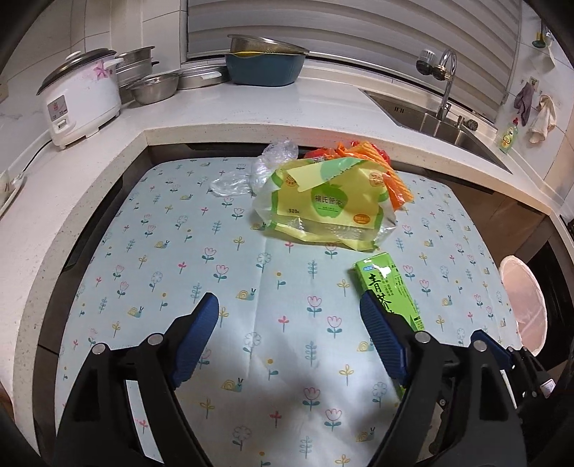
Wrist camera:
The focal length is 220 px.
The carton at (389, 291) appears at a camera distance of 8 inches.
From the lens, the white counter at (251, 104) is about 17 inches away.
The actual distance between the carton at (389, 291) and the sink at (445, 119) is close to 38 inches.
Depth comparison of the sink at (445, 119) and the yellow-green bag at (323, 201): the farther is the sink.
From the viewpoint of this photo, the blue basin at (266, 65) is 19 inches away.
